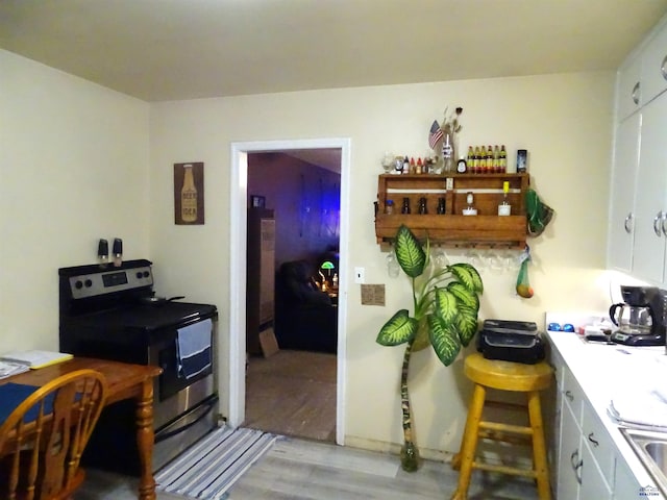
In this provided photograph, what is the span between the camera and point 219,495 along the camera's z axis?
245 centimetres

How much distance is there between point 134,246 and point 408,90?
2.14 meters

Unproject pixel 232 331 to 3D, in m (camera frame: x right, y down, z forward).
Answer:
(-0.70, 0.57, 3.22)

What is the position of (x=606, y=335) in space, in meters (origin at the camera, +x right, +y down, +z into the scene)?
(1.37, 0.43, 2.32)

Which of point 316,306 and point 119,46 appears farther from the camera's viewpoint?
point 316,306

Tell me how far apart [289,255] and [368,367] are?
10.0ft

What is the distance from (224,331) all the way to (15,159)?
5.26ft

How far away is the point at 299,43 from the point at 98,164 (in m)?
1.59

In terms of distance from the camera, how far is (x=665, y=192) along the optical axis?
5.74ft

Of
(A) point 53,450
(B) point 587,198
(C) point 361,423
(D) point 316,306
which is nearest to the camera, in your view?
(A) point 53,450

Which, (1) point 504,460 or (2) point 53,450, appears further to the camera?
(1) point 504,460

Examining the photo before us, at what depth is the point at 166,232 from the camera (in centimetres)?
335

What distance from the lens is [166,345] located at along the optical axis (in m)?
2.68

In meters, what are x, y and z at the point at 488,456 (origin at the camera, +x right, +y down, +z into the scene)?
(0.92, 1.22, 2.73)

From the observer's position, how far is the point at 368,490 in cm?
253

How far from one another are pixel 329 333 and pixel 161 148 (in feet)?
8.80

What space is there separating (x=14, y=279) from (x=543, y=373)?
2773mm

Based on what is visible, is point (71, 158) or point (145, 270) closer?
point (71, 158)

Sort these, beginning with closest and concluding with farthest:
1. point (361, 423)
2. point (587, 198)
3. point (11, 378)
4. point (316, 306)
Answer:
1. point (11, 378)
2. point (587, 198)
3. point (361, 423)
4. point (316, 306)

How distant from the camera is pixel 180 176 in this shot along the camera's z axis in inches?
129

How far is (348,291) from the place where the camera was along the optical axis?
296 cm

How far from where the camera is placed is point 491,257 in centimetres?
270

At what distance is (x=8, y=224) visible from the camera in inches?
95.2
